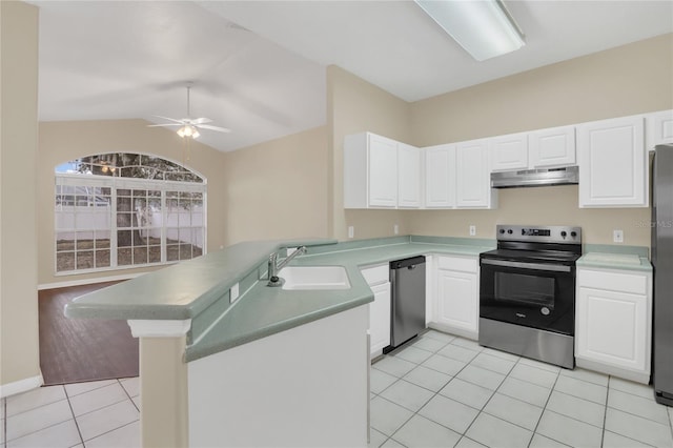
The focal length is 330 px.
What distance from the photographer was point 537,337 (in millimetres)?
2848

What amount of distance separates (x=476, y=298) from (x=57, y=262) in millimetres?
7346

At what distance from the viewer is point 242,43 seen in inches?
150

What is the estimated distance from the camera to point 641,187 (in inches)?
103

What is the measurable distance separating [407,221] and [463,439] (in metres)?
2.92

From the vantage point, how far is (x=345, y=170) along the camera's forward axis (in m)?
3.47

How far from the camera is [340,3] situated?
2.53m

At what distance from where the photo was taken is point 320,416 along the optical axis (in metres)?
1.30

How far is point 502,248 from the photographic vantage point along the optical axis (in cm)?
361

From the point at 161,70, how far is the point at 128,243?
4259mm

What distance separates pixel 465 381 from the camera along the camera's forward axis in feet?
8.37

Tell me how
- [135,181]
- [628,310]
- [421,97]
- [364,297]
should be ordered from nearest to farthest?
[364,297]
[628,310]
[421,97]
[135,181]

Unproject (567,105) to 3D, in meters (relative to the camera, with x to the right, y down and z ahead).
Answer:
(2.32, -1.19, 3.30)

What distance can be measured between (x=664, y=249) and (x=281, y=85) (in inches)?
177

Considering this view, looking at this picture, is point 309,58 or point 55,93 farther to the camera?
point 55,93

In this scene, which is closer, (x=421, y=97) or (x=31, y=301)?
(x=31, y=301)

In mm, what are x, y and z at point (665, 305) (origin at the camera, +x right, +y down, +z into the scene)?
(2272, 563, 2268)

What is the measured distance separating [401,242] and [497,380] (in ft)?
6.82

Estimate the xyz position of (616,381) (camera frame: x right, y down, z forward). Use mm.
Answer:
(2174, 1220, 2545)

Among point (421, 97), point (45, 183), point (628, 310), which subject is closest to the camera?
point (628, 310)

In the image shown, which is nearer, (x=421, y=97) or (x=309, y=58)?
(x=309, y=58)

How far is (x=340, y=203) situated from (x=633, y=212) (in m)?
2.66

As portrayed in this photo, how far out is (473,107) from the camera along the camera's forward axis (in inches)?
155
